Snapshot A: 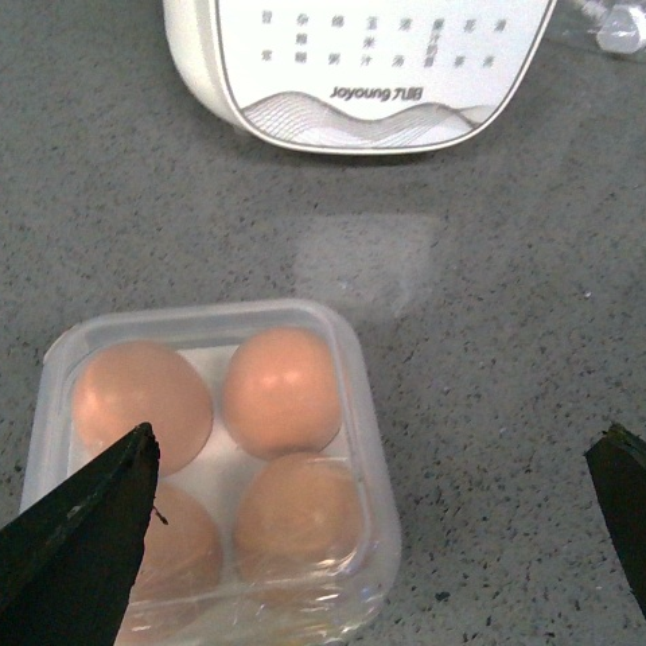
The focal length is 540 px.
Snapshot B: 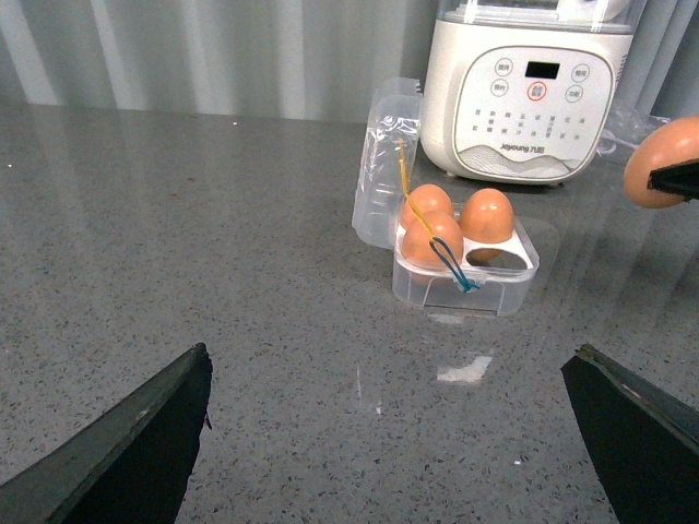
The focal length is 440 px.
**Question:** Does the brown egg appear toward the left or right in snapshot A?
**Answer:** Left

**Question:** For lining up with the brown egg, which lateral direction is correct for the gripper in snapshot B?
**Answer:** Right

